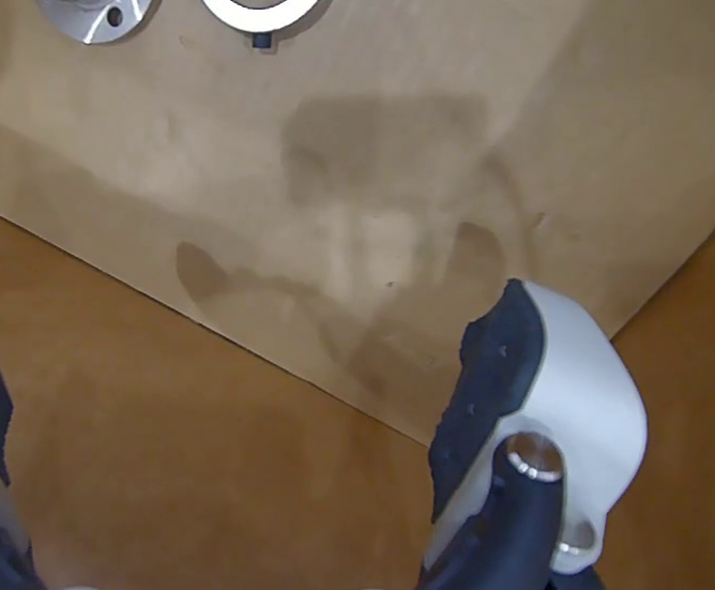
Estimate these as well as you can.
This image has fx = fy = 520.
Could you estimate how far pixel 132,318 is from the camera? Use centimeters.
Roughly 20.9 centimeters from the viewpoint.
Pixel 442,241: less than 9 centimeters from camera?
No
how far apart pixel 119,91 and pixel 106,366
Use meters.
0.111 meters
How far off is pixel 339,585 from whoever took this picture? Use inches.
Pixel 339,585 sits about 6.3 inches away.
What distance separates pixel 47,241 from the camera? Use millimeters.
Pixel 47,241 sits about 219 millimeters away.
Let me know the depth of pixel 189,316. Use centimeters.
Roughly 22.7 centimeters.
